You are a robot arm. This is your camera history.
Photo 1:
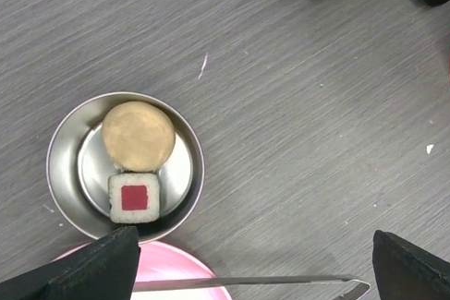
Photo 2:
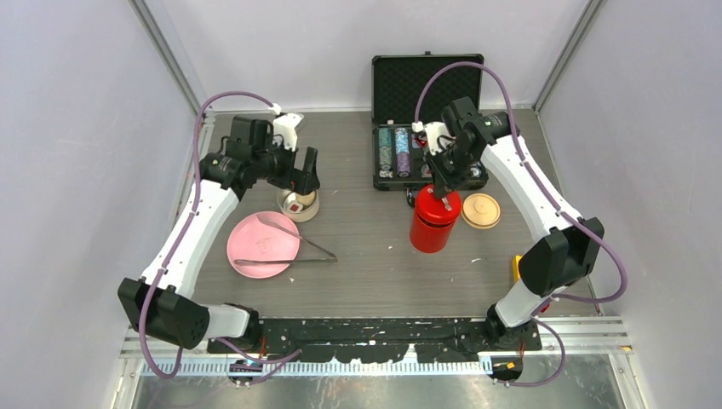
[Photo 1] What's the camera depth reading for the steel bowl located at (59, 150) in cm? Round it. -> 31
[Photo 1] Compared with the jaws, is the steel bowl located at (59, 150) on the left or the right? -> left
